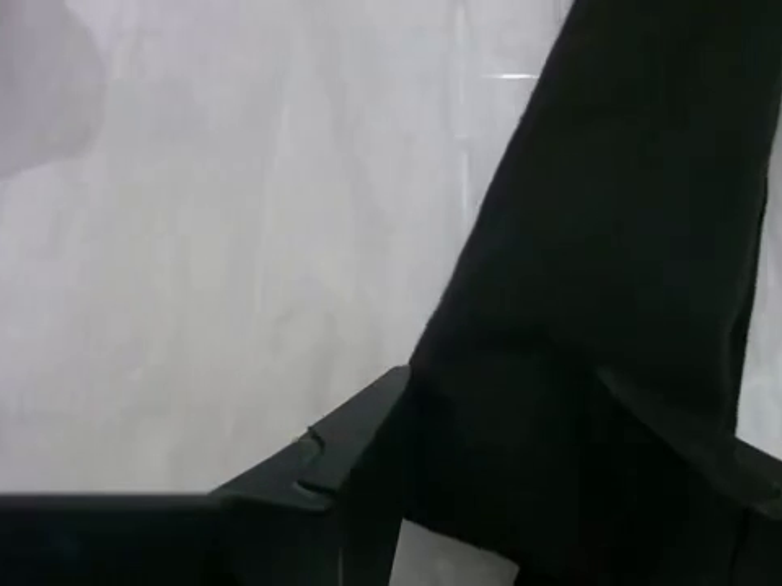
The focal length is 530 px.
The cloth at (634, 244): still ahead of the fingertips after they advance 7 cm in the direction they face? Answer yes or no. No
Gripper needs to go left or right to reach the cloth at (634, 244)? Right, I think.
